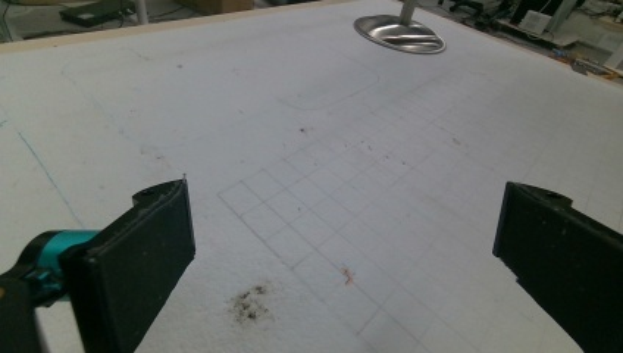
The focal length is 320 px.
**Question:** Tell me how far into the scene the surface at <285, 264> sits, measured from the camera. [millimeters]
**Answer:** 180

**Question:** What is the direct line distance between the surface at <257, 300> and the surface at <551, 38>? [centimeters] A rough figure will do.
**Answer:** 373

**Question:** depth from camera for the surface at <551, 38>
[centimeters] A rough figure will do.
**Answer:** 287

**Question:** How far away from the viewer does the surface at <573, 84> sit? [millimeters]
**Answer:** 490

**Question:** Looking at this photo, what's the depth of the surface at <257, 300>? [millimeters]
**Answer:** 162

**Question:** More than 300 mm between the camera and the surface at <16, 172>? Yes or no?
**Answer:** No

